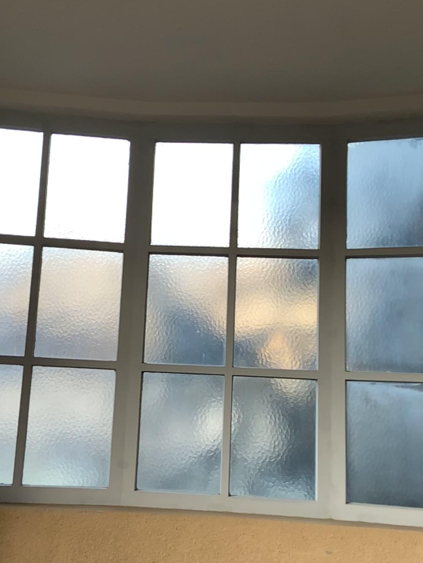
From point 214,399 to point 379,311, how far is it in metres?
1.03

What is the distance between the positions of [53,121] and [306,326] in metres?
1.91

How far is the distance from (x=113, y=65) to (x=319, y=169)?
131cm

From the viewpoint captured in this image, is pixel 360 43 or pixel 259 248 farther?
pixel 259 248

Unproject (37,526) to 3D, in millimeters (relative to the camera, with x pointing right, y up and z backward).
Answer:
(-896, -1264, -3403)

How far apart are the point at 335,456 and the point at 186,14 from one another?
2.35m

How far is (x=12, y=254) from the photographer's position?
385 cm

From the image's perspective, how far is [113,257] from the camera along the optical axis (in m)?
3.91

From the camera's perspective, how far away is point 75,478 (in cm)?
362

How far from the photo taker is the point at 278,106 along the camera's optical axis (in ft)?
12.7

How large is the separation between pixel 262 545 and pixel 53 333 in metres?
1.61

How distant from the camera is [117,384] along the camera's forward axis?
12.3ft

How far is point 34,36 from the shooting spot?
3.26m

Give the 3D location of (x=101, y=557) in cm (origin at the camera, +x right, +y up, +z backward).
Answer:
(-57, -142, -340)

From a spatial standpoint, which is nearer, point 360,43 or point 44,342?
point 360,43

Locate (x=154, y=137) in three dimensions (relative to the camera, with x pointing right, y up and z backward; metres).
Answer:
(-0.34, 0.86, -4.03)

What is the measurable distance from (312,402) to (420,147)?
157 cm

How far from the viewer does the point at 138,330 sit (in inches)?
151

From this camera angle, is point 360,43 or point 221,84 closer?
point 360,43

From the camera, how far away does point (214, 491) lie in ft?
11.9

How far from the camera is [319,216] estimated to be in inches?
154
